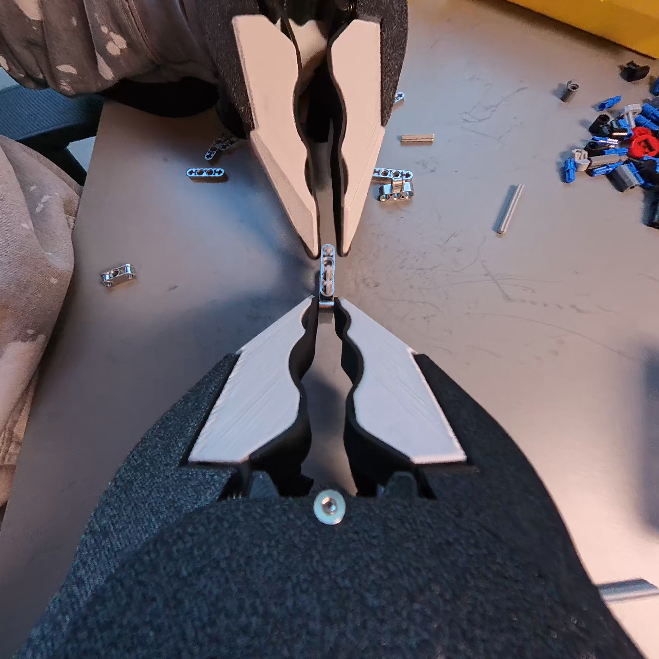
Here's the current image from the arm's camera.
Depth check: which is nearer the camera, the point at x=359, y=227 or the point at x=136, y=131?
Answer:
the point at x=359, y=227
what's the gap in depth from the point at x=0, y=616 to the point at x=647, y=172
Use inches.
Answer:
approximately 1.0 inches
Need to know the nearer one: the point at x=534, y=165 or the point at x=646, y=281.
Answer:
the point at x=646, y=281
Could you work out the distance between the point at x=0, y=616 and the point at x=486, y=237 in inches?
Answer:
approximately 13.8 inches
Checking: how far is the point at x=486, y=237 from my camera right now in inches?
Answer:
approximately 7.1 inches
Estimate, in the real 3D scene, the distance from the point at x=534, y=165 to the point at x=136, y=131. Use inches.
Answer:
approximately 12.8 inches
